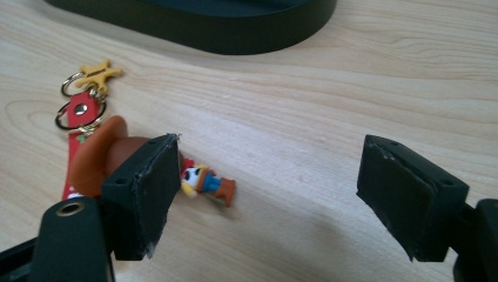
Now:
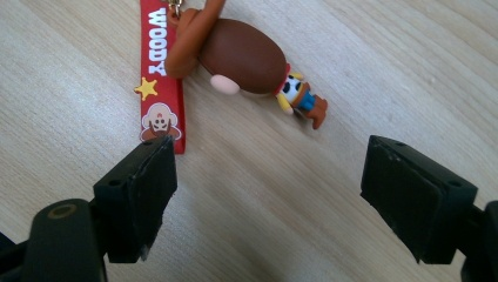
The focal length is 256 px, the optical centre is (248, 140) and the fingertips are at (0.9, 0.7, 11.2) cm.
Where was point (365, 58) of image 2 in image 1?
[261, 139]
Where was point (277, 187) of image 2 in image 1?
out of view
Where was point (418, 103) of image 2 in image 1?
[320, 160]
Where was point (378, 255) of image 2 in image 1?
out of view
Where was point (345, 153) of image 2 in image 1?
[271, 224]
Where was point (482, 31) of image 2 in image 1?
[342, 97]
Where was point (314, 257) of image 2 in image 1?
out of view
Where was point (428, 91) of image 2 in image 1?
[323, 148]
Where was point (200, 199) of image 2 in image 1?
out of view
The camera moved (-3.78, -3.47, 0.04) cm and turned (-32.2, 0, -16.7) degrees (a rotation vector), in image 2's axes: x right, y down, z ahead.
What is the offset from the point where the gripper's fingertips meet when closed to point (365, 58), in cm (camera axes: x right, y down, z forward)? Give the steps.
Match in image 1: (261, 139)
Lens distortion: small
Without the rotation = (261, 139) rotated by (32.2, 0, 16.7) degrees = (287, -15)
Parallax in x = 287 - 365 = -78 px
Pixels from centre = 287 - 248 = 39 px
Depth = (focal length · move right - pixels from centre · move ahead) / parallax = (256 · (-3.78) - 39 · 0.04) / (-78) = (-967.68 - 1.56) / (-78) = -969.24 / (-78) = 12.4 cm
Right of the camera = (x - centre x) · depth / focal length = (365 - 248) · 12.4 / 256 = 5.7 cm
Down from the camera = (y - centre y) · depth / focal length = (58 - 140) · 12.4 / 256 = -4.0 cm
From the fingertips = (right, down, depth) - fingertips = (5.7, -4.0, 12.4) - (0.9, 0.7, 11.2) = (4.8, -4.7, 1.2) cm
Between the fingers? no
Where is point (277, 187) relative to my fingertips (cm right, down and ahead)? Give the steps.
Match in image 1: out of view, so can't triangulate
Depth ≈ 12.3 cm
Right of the camera = (x - centre x) · depth / focal length = (277 - 248) · 12.3 / 256 = 1.4 cm
Down from the camera = (y - centre y) · depth / focal length = (187 - 140) · 12.3 / 256 = 2.3 cm
From the fingertips = (right, down, depth) - fingertips = (1.4, 2.3, 12.3) - (0.9, 0.7, 11.2) = (0.5, 1.6, 1.1) cm
Between the fingers? no
